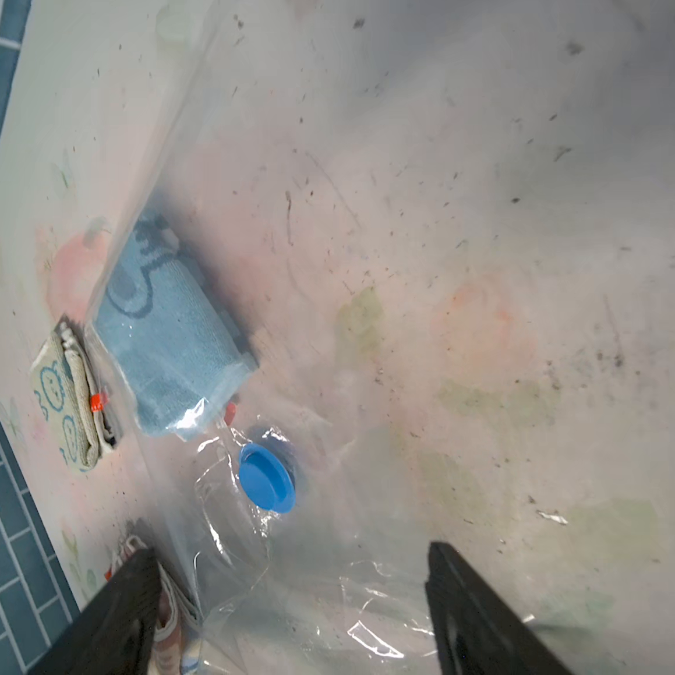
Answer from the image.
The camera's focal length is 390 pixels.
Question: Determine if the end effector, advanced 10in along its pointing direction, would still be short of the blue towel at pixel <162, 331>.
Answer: no

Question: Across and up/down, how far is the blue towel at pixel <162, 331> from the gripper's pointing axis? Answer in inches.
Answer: 3.4 left, then 1.2 down

